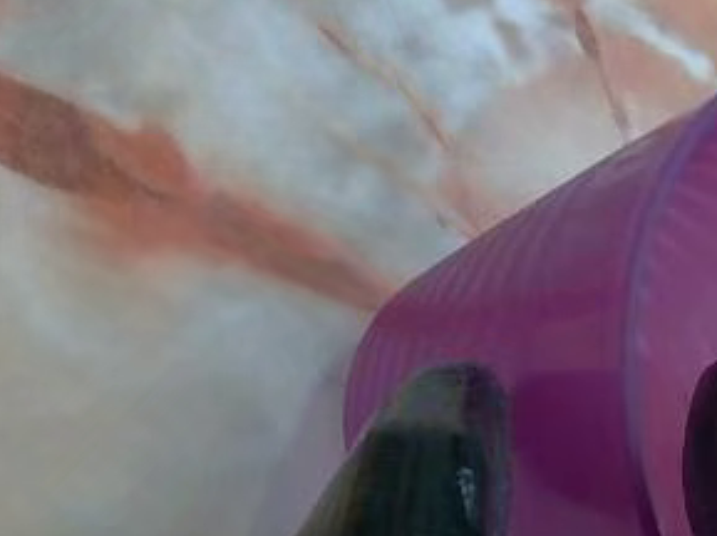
Checking: how far is pixel <23, 155> from my camera right now, in millimeters? It's 165 mm away.
Depth estimate for pixel <179, 65>, please. I need it in millimeters. Roughly 182 mm.
Less than 180 mm from the camera: is that where pixel <688, 132> is? Write 1 for yes and 0 for no. 1
Compute the depth of pixel <187, 229> in camera coordinates. I need it in millimeters. Depth: 168 mm.
Pixel <23, 155> and pixel <179, 65>: distance, in millimeters? Around 31 mm, point to point.
What distance is pixel <209, 117> from the camera at, in millimeters? About 179 mm from the camera.
What's the z-distance of pixel <219, 75> from the camera, in millimeters? 183 mm or so.
Pixel <596, 172> — depth, in millimeters? Close to 116 mm.
